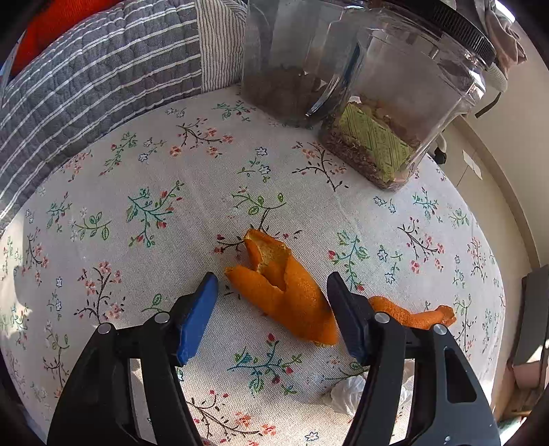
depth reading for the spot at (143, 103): 165 mm
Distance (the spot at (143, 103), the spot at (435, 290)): 334 mm
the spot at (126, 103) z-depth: 150 mm
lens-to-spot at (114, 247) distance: 117 mm
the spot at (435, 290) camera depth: 137 mm
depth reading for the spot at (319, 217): 149 mm
